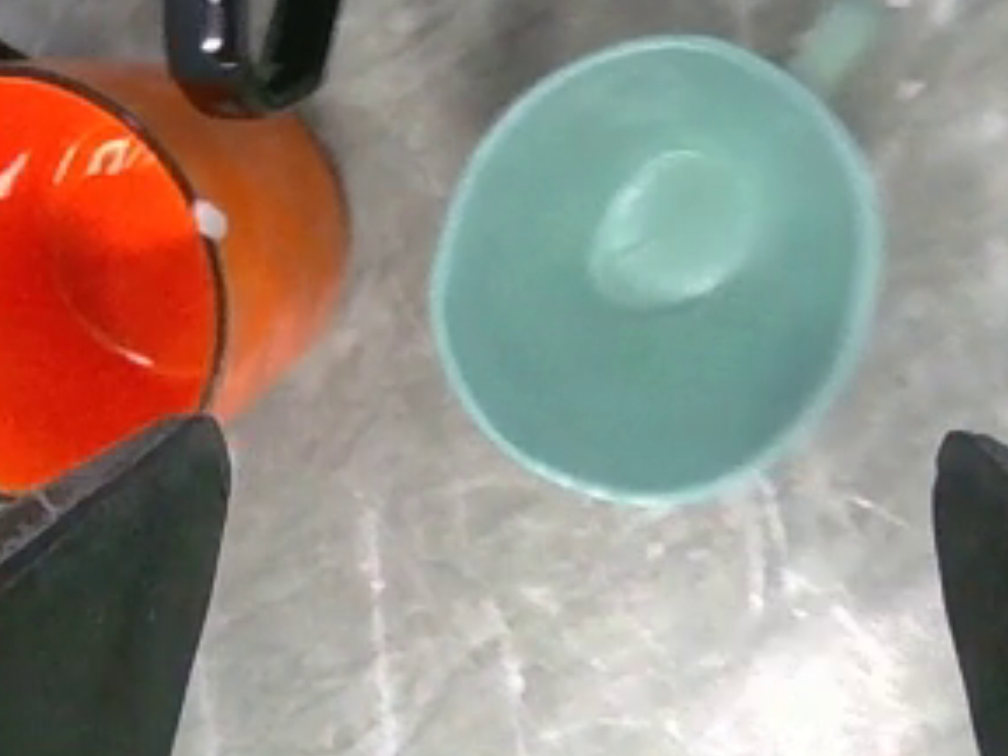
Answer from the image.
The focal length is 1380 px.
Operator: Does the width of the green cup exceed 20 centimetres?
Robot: no
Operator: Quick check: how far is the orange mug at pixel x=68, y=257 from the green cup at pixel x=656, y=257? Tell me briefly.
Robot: Close to 14.8 centimetres.
